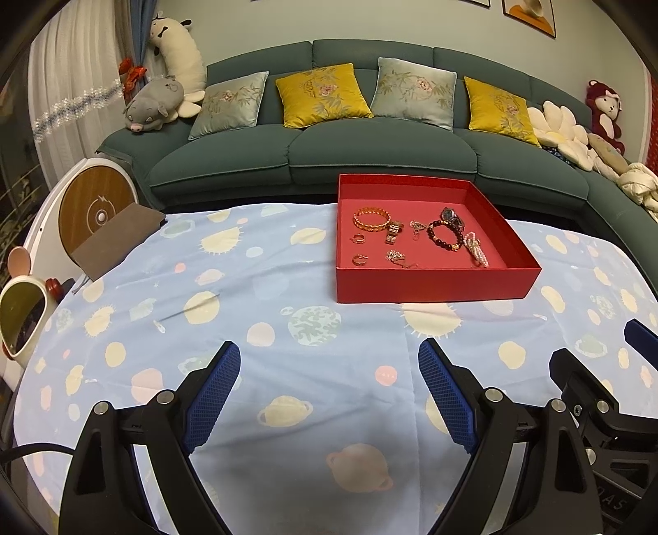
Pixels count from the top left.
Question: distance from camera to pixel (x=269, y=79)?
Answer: About 108.5 centimeters.

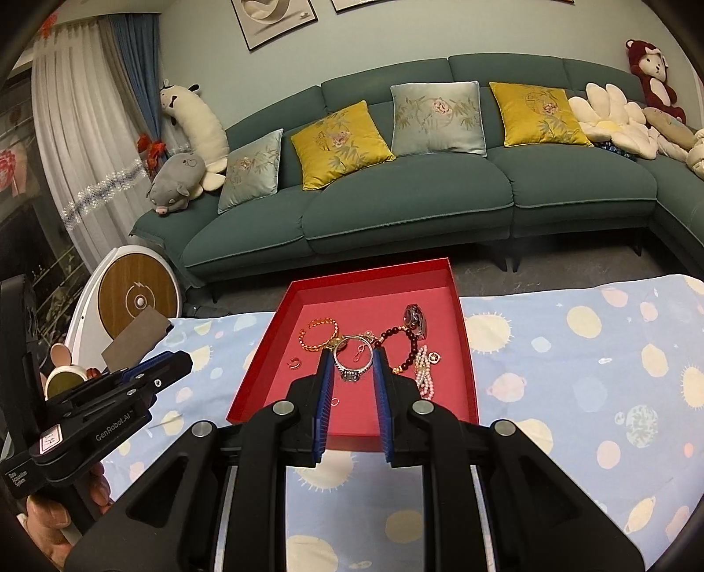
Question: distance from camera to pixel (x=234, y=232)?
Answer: About 103.8 centimeters.

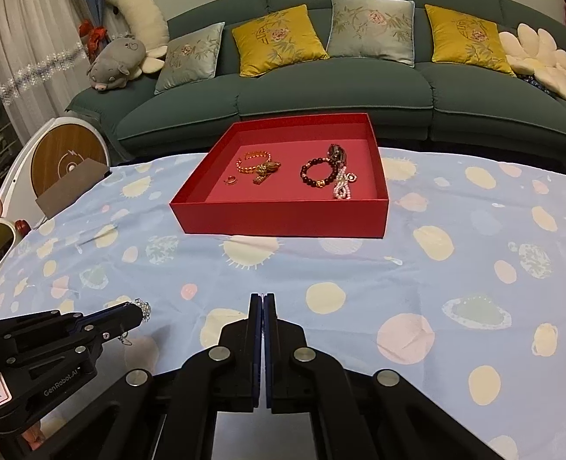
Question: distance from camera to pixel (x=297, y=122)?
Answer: About 43.7 centimeters.

